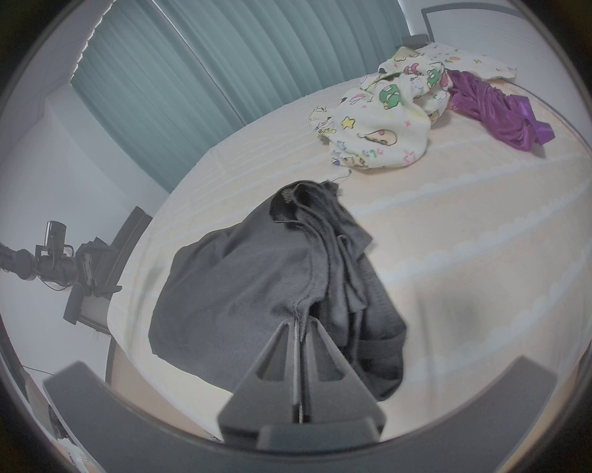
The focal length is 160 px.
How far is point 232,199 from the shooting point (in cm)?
32.5

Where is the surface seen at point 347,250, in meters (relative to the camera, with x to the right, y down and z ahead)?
(0.041, 0.011, 0.124)

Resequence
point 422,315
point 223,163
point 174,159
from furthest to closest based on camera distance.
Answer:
1. point 174,159
2. point 223,163
3. point 422,315

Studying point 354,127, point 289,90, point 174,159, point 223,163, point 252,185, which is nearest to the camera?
point 354,127

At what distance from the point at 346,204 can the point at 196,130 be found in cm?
191.3

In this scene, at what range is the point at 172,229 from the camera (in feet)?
1.383

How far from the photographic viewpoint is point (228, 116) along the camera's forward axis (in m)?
1.236

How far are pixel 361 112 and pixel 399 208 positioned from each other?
0.154 meters

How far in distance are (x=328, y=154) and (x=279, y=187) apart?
10.5 cm

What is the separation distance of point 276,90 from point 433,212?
5.219ft

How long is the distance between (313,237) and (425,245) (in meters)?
0.100

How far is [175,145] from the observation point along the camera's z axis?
1410mm

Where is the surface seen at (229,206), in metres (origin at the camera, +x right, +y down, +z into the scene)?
(-0.136, -0.063, 0.310)

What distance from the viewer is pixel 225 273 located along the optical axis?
165 millimetres

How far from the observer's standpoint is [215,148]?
1002mm

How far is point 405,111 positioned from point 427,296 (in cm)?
21.7

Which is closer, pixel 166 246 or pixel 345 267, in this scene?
pixel 345 267

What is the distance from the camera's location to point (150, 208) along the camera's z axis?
1718 millimetres

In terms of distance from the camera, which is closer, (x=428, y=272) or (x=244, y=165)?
(x=428, y=272)

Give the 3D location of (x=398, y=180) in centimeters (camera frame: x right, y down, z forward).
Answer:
(12.2, -6.7, 16.4)

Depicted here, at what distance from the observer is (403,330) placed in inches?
3.40

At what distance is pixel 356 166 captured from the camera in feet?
0.626
